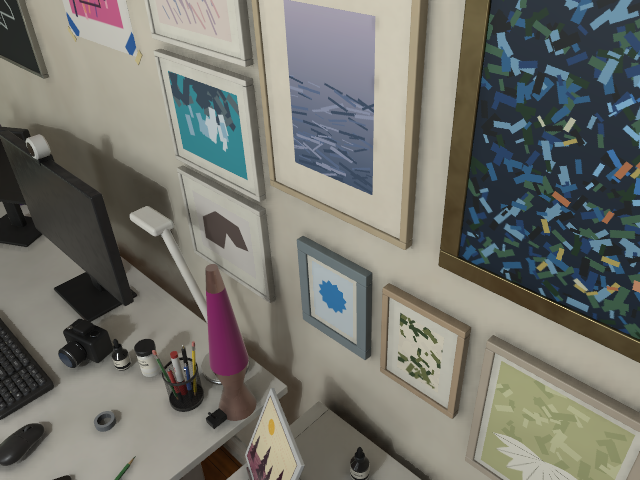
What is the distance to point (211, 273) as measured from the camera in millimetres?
1080

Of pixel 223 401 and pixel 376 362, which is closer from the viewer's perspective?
pixel 376 362

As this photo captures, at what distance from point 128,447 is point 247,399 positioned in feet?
0.909

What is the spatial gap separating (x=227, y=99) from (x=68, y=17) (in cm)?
67.6

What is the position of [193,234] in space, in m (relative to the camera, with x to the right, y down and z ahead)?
(-0.329, -0.014, 1.458)

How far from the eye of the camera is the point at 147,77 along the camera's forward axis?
1300 mm

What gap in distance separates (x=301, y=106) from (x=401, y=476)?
2.580 ft

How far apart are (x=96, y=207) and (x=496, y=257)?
899 millimetres

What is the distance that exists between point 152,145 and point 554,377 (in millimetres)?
1088

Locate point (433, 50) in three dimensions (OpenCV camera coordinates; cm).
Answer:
(14.8, -24.7, 73.0)

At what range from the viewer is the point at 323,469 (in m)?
1.199

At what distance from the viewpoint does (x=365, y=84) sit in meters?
0.817

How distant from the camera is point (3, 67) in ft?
6.624

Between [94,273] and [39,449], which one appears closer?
[39,449]

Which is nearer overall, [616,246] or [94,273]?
[616,246]

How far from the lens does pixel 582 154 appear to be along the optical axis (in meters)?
0.634

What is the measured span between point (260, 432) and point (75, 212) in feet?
2.304

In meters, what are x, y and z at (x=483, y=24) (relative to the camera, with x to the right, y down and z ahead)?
(0.188, -0.248, 0.644)

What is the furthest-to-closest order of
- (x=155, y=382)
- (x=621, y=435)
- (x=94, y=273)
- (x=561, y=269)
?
(x=94, y=273), (x=155, y=382), (x=621, y=435), (x=561, y=269)

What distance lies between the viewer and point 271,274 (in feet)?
4.203

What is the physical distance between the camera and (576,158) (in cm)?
64.1

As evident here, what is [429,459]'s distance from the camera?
1164 millimetres

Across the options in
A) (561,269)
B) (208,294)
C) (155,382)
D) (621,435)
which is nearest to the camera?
(561,269)
